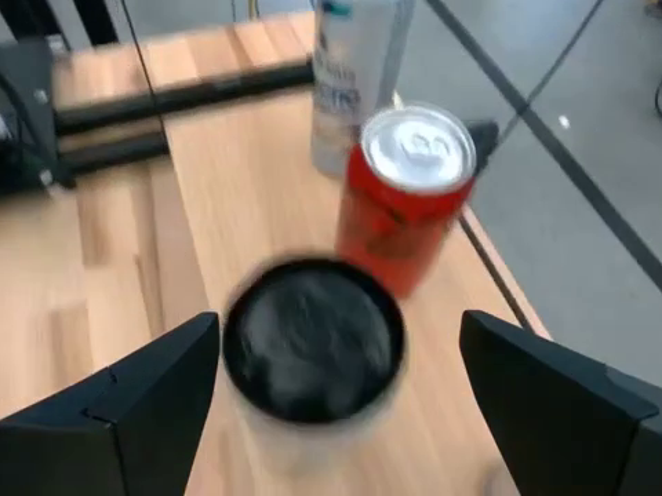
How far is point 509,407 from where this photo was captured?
8.7 cm

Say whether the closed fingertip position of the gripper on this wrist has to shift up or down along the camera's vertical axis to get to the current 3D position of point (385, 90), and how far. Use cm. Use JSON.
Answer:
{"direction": "up", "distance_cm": 12.2}

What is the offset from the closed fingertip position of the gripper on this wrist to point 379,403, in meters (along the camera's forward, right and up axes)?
(0.019, 0.010, -0.025)

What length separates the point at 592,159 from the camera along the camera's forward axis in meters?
1.613

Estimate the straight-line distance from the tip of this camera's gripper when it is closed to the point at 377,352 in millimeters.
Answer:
27

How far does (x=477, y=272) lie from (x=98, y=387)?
294 millimetres

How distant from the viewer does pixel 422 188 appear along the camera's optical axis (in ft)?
0.685

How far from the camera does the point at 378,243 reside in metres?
0.240

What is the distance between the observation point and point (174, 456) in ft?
0.254

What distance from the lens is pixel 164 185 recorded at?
1.322 ft

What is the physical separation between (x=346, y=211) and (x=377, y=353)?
124mm

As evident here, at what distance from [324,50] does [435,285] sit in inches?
6.73

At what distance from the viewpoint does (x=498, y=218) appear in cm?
145.2

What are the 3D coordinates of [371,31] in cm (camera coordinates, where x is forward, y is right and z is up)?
(25.1, 2.2, 12.1)

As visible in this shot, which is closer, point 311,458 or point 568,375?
point 568,375

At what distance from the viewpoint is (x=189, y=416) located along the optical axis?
0.276ft

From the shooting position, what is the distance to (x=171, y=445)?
0.076m

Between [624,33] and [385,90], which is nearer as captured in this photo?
[385,90]

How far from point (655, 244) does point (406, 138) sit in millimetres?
1561

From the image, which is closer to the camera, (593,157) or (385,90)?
(385,90)

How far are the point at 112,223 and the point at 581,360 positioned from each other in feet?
1.251

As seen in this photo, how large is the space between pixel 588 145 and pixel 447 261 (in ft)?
5.270

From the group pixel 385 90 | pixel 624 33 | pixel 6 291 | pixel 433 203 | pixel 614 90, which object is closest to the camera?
pixel 433 203

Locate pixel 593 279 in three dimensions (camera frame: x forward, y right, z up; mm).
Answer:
(1363, 774, -92)

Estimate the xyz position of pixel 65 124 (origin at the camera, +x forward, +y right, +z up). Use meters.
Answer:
(0.414, -0.255, 0.118)

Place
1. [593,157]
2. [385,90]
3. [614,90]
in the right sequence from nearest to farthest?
1. [385,90]
2. [593,157]
3. [614,90]

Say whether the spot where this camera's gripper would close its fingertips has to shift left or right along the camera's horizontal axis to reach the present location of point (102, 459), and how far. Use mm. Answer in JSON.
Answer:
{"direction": "left", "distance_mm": 33}
